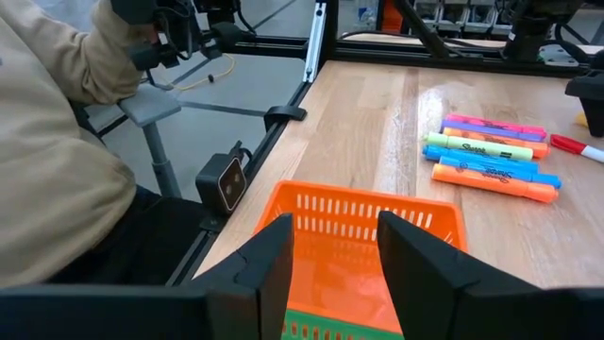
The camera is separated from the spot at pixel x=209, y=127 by 2.029 m.
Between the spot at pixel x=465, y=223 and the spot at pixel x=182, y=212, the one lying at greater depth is the spot at pixel x=182, y=212.
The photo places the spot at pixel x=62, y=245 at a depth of 0.424 m.
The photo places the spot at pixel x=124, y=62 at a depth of 0.561 m.
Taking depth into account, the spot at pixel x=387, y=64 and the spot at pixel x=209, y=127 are 1.639 m apart.
